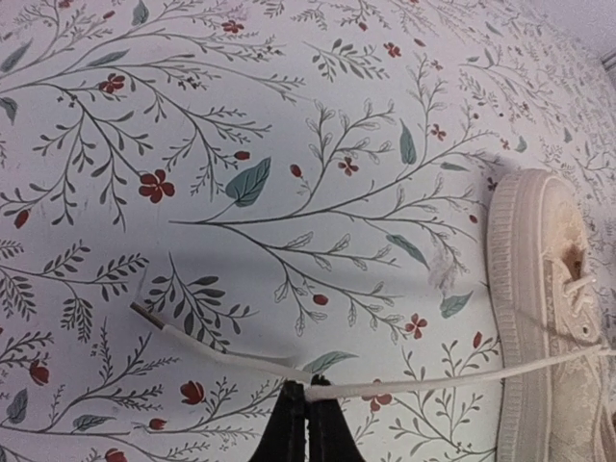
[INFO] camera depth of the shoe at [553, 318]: 16cm.
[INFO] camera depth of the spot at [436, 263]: 19cm.
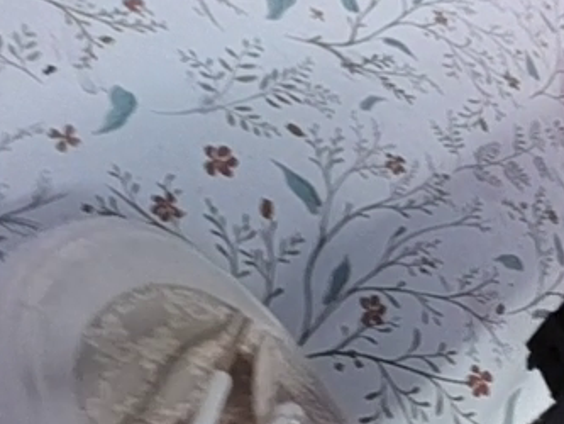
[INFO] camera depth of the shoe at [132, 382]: 15cm.
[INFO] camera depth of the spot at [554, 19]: 54cm.
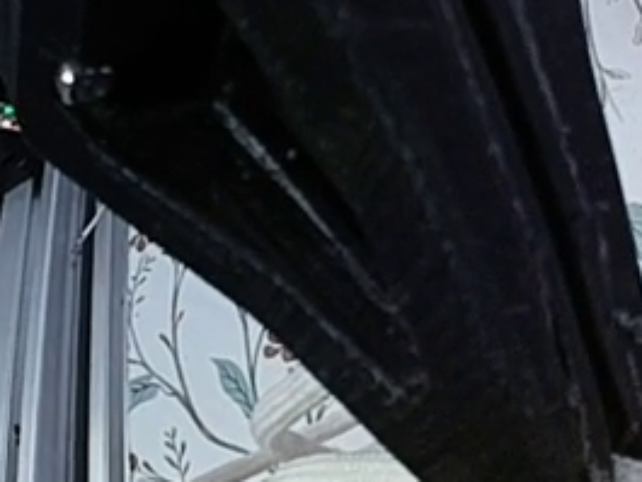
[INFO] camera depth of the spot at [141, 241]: 32cm.
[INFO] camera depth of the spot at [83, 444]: 29cm.
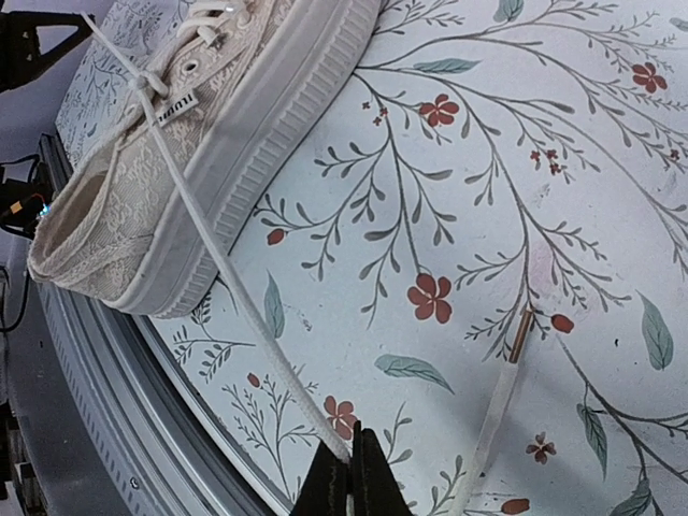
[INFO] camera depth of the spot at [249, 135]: 15cm.
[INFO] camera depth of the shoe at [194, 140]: 14cm.
